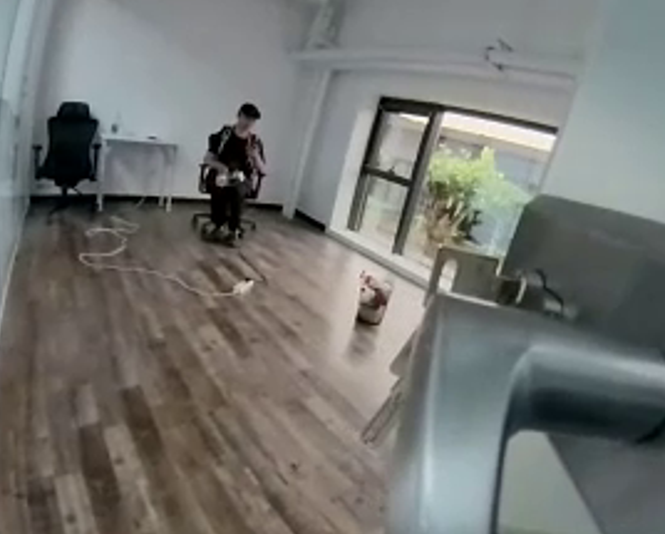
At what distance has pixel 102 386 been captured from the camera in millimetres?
1660

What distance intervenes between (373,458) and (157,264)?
2.47 metres

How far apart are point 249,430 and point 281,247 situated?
278.2cm

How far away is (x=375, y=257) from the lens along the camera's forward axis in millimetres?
4334

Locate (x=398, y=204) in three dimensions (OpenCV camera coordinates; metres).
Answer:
(0.763, -0.757, 4.498)

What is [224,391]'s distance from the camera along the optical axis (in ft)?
5.79

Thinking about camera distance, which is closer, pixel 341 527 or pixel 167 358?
pixel 341 527

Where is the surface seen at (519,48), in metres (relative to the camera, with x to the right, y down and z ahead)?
(1.493, -1.999, 2.863)

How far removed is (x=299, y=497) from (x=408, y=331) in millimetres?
1689

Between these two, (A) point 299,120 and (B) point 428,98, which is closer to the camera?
(B) point 428,98

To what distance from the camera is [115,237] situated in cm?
361.3

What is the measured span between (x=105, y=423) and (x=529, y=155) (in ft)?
11.96

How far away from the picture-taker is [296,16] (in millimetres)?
4917

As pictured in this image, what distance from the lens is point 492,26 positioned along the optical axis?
307.7 cm

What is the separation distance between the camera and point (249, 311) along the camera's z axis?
2.62 metres

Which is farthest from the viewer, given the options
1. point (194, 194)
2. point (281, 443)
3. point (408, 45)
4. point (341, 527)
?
point (194, 194)

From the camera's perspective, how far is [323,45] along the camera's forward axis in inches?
193.86

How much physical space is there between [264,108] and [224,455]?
4783mm

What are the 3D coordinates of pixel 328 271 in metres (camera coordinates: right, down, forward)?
(-0.038, 0.045, 3.672)

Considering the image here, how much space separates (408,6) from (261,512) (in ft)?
15.76

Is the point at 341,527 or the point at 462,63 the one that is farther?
the point at 462,63

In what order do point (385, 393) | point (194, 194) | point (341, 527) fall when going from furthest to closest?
point (194, 194)
point (385, 393)
point (341, 527)

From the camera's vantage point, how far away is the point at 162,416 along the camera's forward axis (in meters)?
1.54
